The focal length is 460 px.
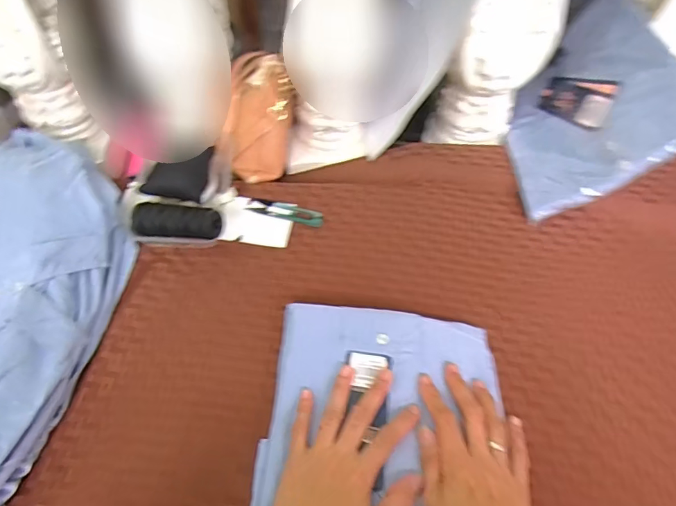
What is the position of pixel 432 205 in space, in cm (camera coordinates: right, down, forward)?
(12.3, -6.2, 61.6)

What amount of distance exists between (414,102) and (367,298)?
26.5 cm

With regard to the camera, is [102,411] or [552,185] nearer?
[102,411]

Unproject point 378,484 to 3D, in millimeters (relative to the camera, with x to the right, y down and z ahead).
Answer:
(34, 203, 408)

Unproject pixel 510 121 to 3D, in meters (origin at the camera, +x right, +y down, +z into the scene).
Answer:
(0.246, -0.189, 0.686)

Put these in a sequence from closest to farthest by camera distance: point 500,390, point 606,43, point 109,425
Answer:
point 109,425 → point 500,390 → point 606,43

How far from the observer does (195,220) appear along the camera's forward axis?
1.686 feet

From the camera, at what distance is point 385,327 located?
0.480 m

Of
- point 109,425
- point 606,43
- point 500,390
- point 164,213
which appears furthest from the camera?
point 606,43

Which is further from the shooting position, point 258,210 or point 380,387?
point 258,210

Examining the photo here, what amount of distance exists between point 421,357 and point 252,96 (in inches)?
15.35

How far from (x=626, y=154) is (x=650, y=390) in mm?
255

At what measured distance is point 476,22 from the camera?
54.1cm

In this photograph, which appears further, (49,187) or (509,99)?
(509,99)

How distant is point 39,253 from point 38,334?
87 mm

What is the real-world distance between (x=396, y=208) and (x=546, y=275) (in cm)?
19.4

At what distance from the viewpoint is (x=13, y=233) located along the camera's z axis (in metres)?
0.473

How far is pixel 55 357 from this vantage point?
41.6 cm

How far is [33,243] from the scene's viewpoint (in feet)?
1.527

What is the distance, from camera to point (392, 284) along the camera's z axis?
1.813 feet

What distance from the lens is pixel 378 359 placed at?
46.3 centimetres

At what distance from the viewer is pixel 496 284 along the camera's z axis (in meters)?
0.552

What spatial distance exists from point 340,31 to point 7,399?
0.534 metres
